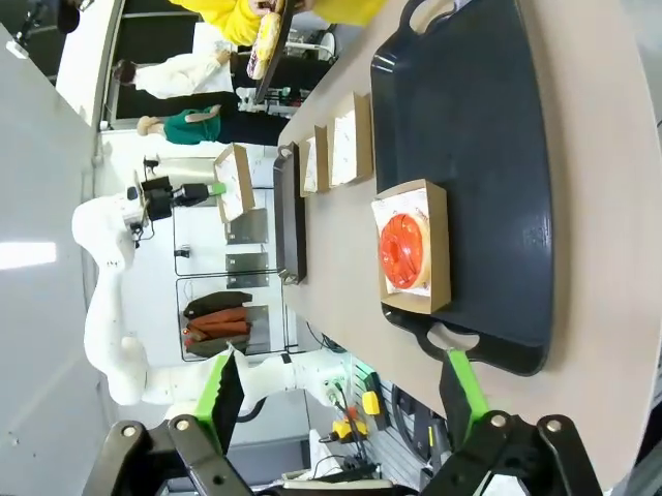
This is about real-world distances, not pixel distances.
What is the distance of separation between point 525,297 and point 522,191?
3.65 inches

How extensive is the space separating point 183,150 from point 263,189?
1.037 m

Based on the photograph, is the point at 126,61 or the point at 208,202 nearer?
the point at 126,61

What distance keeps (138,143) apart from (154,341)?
7.378ft

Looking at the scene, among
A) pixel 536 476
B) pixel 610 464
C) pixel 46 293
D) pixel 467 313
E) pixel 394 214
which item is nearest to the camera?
pixel 536 476

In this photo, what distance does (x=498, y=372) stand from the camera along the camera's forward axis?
0.339m

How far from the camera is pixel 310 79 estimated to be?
2622 mm

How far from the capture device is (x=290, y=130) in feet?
3.602

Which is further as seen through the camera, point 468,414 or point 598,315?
point 598,315

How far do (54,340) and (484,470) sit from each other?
11.204 ft

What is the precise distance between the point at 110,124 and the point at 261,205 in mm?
2047

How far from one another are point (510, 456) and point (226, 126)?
2.927 meters

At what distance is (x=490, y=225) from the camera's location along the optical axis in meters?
0.341

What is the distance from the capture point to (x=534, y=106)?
0.892 ft

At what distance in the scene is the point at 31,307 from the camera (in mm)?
2132

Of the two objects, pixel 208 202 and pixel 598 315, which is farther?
pixel 208 202

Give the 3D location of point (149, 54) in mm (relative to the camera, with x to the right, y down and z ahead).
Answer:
(-2049, -2275, 3442)

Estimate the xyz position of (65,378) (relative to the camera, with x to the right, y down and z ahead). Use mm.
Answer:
(-2312, 1062, 2559)

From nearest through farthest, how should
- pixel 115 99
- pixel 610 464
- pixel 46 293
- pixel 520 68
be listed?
pixel 610 464, pixel 520 68, pixel 46 293, pixel 115 99

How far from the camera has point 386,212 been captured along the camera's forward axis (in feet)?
1.572

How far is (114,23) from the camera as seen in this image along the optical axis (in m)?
3.186

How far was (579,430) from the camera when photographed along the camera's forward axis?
9.39 inches

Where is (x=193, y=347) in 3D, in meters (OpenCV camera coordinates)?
(-1.561, 1.034, 3.980)
